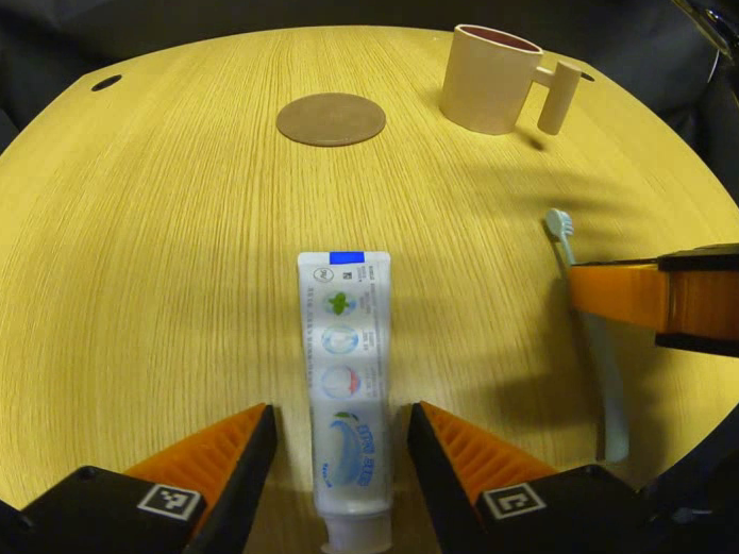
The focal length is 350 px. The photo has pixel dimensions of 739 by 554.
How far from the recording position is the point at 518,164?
243mm

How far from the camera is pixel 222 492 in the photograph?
7.4 centimetres

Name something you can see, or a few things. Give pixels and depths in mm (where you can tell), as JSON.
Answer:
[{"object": "toothpaste", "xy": [343, 387]}, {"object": "desktop", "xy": [116, 291], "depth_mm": 162}]

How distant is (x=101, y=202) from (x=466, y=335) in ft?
0.902

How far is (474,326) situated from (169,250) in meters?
0.182

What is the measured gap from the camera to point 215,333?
15.7 cm

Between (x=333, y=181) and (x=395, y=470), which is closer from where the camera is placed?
(x=395, y=470)

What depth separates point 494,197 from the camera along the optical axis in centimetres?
22.0

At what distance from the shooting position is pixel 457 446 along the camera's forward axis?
0.106 meters

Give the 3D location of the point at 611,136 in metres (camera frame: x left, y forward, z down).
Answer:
(-0.296, 0.301, -0.192)

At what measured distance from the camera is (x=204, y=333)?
15.6cm

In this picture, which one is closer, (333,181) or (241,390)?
(241,390)

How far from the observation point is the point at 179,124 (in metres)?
0.249

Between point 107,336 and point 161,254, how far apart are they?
6.5 cm

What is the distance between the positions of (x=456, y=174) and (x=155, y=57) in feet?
1.799

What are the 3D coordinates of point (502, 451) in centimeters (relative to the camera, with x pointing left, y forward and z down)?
(-4.8, 10.0, 7.0)

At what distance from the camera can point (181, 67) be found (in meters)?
0.331

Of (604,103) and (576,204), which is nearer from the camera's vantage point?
(576,204)
